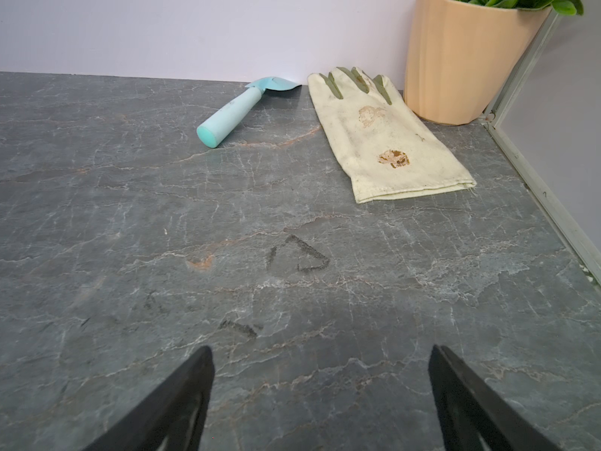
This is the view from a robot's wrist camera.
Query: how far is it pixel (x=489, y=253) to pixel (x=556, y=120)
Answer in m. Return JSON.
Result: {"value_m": 0.18}
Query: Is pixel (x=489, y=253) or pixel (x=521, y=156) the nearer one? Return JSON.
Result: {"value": "pixel (x=489, y=253)"}
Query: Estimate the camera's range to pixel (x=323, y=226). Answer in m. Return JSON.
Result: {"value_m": 0.22}
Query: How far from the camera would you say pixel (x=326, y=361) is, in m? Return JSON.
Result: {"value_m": 0.16}
